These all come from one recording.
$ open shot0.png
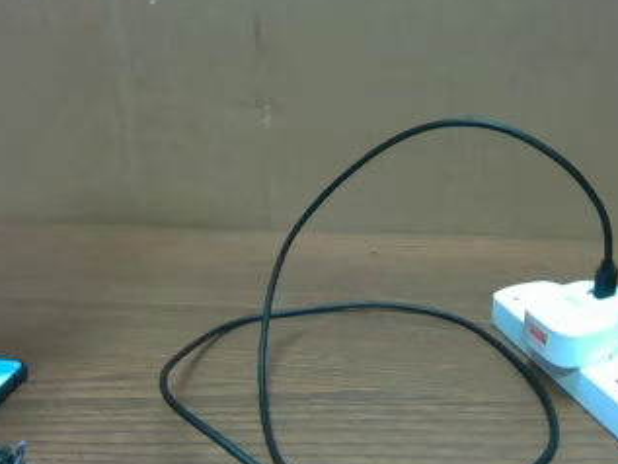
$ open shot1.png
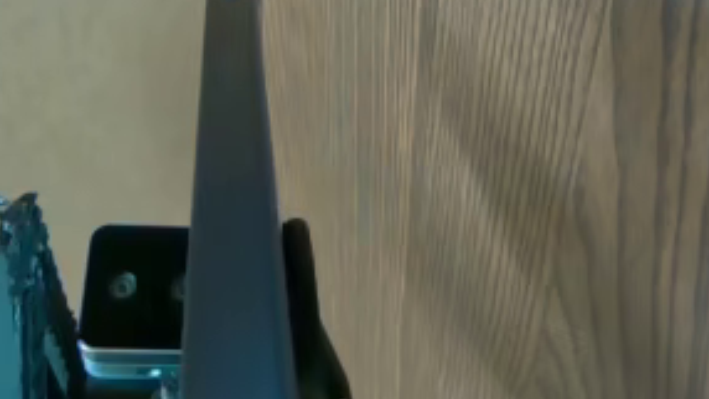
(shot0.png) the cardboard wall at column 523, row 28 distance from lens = 542 millimeters
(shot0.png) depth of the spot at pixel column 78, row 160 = 676 millimeters
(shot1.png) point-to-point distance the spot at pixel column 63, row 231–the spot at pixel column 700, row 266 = 359 millimeters
